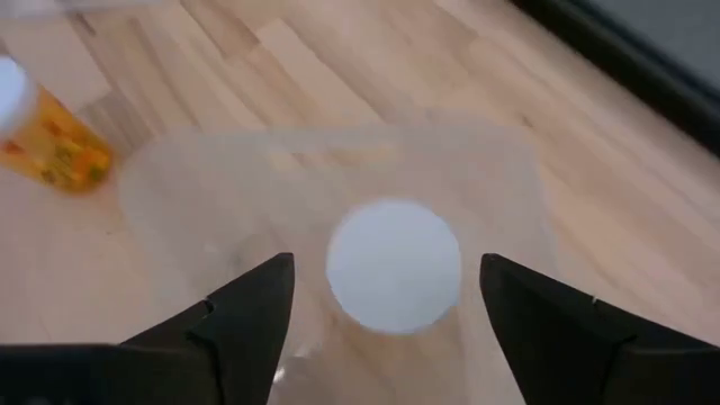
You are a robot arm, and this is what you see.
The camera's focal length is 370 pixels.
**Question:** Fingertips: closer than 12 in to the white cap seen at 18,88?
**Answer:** Yep.

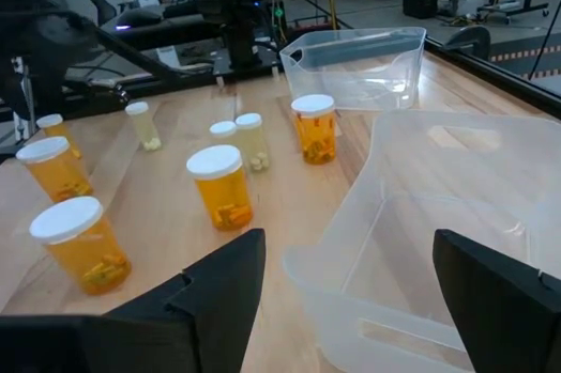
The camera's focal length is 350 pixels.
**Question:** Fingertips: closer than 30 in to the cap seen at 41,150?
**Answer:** Yep.

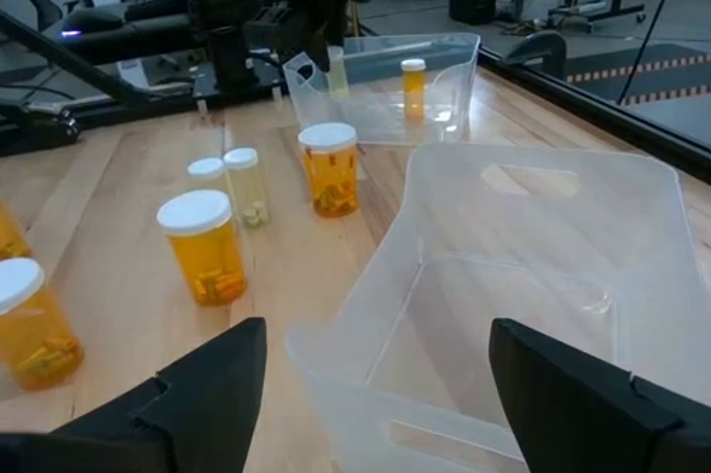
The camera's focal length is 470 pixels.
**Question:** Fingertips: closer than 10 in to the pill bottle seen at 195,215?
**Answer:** Yep.

